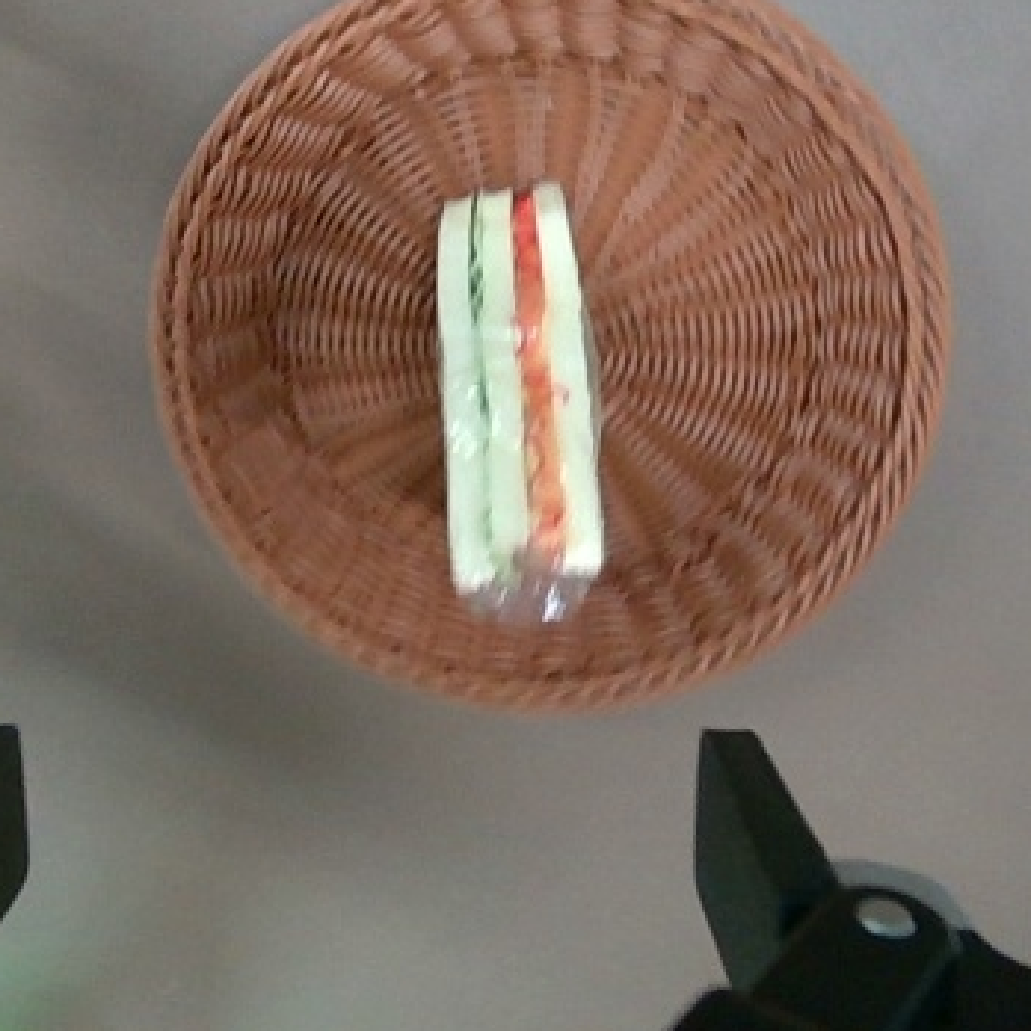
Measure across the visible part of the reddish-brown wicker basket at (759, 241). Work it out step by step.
Physical span ≈ 29.0 cm
Edge pixels: (155, 325), (946, 325)
Span in pixels = 946 - 155 = 791 px
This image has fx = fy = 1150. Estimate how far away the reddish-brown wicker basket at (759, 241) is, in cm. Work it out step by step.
Distance from the camera = focal length · physical span / span in pixels = 1150 · 29.0 / 791 = 42.2 cm
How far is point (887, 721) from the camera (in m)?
0.518
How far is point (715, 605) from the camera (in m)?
0.466
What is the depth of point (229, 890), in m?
0.569
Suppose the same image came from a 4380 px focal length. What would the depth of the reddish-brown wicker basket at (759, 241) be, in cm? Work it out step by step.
Distance from the camera = focal length · physical span / span in pixels = 4380 · 29.0 / 791 = 160.6 cm
